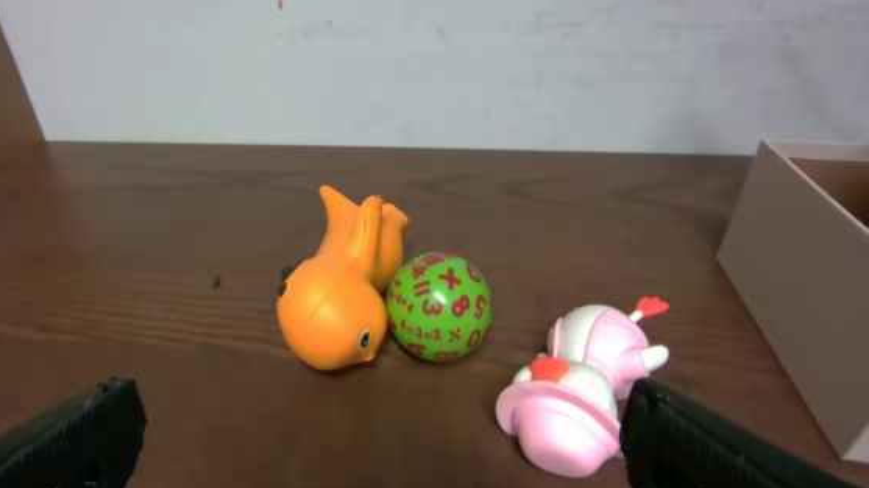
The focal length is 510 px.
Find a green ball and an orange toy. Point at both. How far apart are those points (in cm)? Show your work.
Green ball: pixel (437, 293), depth: about 29.6 cm
Orange toy: pixel (329, 306), depth: about 29.5 cm
Offset in the image plane: about 6.3 cm
Depth offset = 29.6 - 29.5 = 0.1 cm
Straight-line distance = sqrt(offset in the image plane^2 + depth offset^2) = sqrt(6.3^2 + 0.1^2) = 6.3 cm
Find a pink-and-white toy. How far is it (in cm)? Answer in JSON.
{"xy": [554, 407], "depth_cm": 24.5}
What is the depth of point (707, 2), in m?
0.50
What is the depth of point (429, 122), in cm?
61.6
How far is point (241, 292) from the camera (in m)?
0.40
